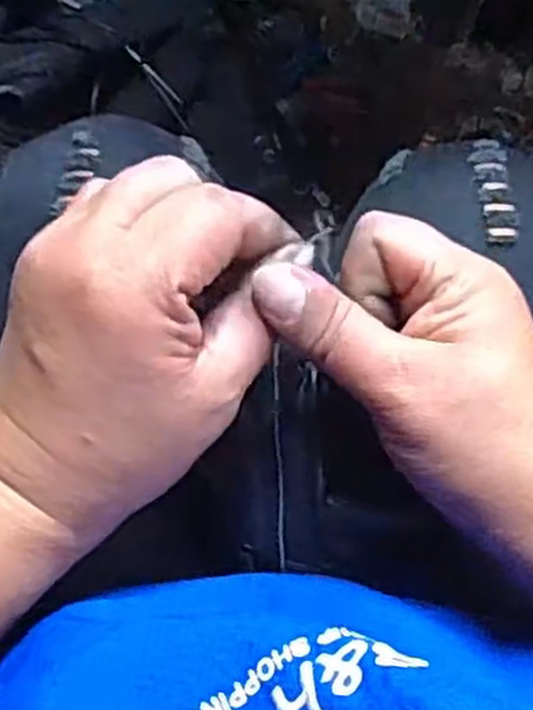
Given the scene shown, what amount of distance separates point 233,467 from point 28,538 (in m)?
0.082

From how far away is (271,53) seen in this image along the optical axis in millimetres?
776

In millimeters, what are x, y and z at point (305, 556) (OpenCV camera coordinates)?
(14, 74, 304)

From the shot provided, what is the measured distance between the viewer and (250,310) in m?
0.264

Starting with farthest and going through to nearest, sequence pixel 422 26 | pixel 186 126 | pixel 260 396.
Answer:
pixel 186 126 → pixel 422 26 → pixel 260 396

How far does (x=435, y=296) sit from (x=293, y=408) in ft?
0.224

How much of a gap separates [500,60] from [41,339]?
391 millimetres

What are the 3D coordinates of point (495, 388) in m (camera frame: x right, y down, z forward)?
(0.068, 0.010, 0.246)

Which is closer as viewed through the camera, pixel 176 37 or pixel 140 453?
pixel 140 453

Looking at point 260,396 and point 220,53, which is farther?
point 220,53

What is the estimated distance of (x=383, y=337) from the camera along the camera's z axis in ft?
0.845

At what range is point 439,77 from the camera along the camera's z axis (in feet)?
1.767

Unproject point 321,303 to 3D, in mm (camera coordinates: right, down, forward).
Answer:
(17, -15, 260)

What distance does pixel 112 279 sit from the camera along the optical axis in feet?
0.753

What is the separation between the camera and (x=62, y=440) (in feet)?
0.780

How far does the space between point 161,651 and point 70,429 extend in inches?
2.55

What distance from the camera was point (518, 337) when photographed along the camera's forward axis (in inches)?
10.27

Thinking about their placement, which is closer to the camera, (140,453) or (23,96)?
(140,453)

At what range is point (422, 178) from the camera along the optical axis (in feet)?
1.277

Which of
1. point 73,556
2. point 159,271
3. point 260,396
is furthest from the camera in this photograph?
point 260,396

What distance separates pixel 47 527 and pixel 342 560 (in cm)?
10.8

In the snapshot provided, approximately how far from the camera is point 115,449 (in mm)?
243

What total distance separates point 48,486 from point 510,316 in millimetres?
147
